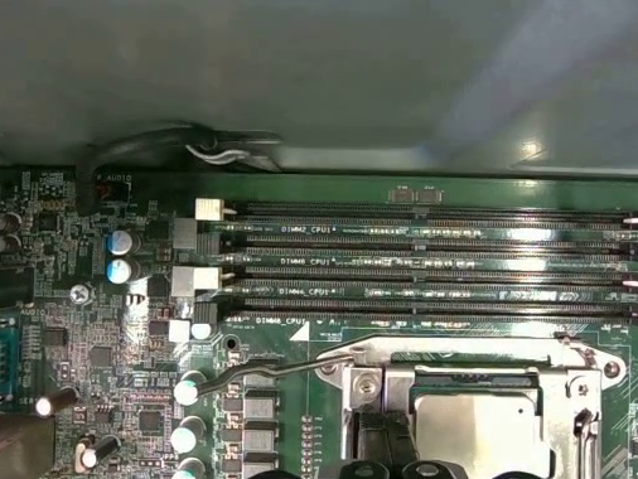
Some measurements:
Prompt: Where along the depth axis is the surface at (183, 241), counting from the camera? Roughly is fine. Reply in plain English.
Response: Close to 16 cm.

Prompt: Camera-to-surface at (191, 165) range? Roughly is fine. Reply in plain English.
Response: I'd estimate 16 cm.

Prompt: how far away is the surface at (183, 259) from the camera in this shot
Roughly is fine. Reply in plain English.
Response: That's 17 cm.

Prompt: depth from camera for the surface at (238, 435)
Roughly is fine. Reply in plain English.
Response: Around 17 cm.

